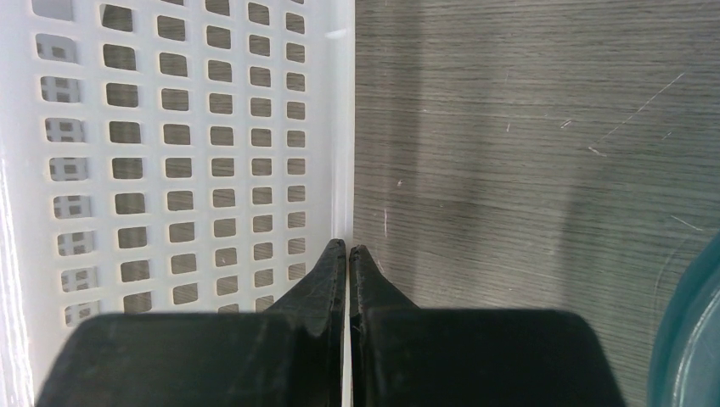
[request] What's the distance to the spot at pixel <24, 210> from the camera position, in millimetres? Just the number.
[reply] 131
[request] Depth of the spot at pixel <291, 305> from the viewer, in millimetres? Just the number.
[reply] 84
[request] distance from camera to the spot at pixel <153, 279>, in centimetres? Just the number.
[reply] 15.6
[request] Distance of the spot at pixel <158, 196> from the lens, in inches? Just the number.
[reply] 6.1
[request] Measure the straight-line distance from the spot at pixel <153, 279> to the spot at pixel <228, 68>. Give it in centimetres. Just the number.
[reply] 9.7
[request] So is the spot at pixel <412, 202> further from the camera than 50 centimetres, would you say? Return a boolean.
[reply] False
